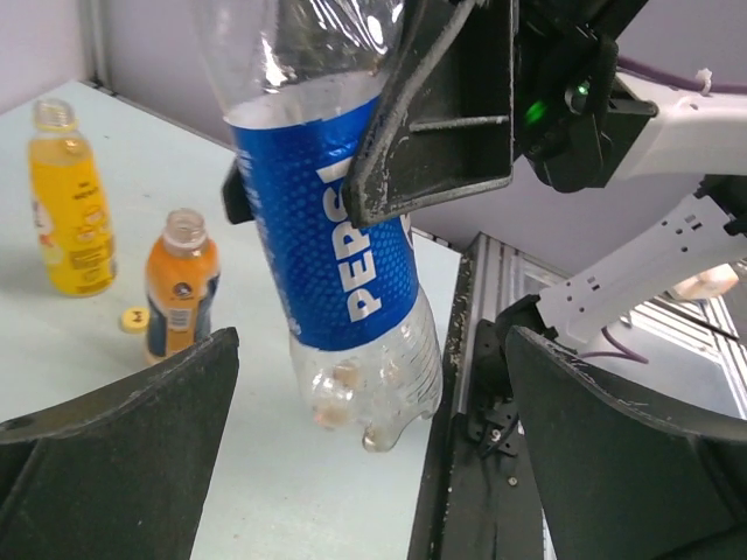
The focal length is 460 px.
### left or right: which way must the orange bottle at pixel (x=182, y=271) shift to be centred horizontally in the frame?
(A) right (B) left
(A) right

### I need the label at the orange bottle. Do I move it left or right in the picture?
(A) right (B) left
(B) left

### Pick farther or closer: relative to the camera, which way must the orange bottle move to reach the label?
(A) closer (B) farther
(A) closer

